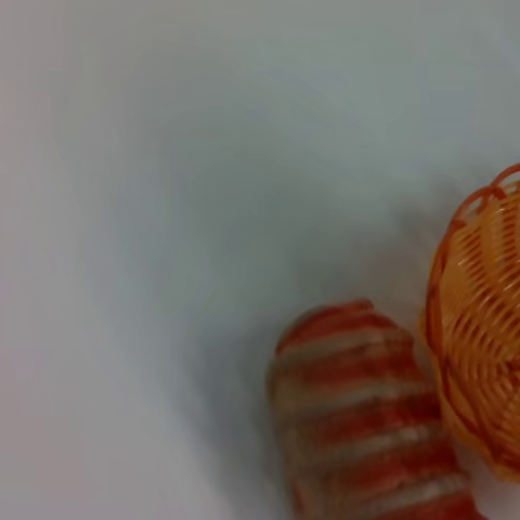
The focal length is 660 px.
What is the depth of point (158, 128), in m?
0.285
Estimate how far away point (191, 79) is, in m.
0.303
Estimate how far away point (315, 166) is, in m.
0.305
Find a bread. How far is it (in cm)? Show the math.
Pixel: (366, 416)
Endpoints: (277, 442), (439, 405)
Apparent span = √((439 − 277)² + (442 − 405)²) = 166 px
Physical span ≈ 5.8 cm
Depth = focal length × physical span / apparent span = 660 × 5.8 / 166 = 23.1 cm
